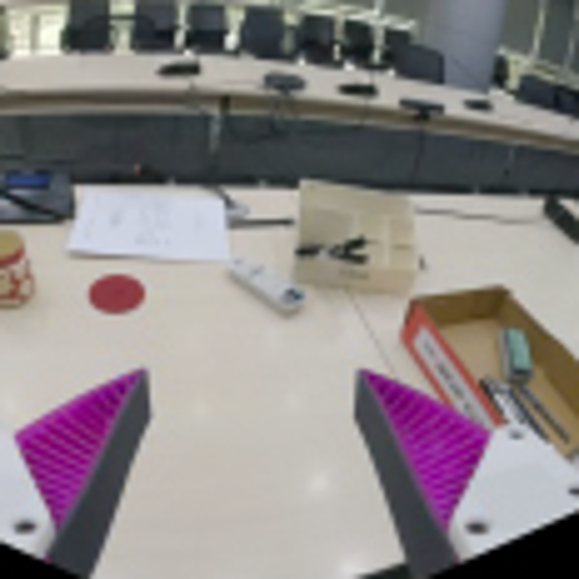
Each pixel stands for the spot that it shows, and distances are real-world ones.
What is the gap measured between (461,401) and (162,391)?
39.0cm

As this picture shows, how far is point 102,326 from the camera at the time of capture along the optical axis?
0.583 m

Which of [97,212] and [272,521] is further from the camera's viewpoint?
[97,212]

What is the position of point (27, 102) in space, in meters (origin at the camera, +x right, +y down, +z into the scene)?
(-1.158, -0.785, 1.539)

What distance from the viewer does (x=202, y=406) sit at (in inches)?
20.33

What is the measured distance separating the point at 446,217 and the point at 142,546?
3.243 feet

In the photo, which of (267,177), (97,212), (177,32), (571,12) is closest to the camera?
(97,212)

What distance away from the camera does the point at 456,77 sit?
3.940m

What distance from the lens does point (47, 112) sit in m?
1.606

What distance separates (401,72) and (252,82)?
185.5 centimetres

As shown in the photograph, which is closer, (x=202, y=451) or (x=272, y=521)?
(x=272, y=521)

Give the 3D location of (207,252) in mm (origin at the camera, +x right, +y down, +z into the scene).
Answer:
(-146, -64, 763)

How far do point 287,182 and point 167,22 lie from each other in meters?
3.228

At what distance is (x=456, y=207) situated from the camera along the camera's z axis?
112.4cm

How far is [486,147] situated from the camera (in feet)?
8.551

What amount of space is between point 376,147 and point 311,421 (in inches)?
76.00

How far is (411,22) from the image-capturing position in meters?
5.574

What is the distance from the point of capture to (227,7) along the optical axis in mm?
4265

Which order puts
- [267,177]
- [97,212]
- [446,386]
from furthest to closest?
1. [267,177]
2. [97,212]
3. [446,386]

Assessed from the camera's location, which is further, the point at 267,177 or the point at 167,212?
the point at 267,177

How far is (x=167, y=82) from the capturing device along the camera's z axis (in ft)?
5.780

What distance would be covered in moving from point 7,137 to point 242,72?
1.302m

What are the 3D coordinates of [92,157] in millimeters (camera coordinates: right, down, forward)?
(-1002, -646, 1980)
